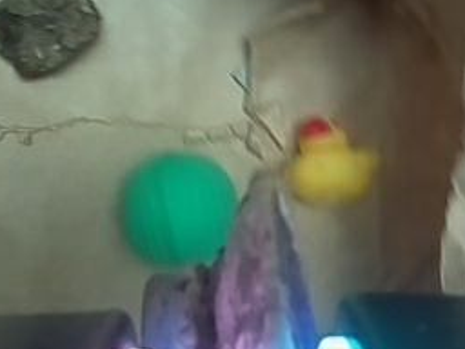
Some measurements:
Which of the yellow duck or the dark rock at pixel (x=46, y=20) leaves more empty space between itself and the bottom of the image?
the dark rock
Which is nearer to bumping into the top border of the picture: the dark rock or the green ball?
the dark rock
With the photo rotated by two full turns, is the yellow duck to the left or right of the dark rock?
right
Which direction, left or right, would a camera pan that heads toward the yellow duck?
right
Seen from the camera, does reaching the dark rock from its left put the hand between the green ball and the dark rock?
no
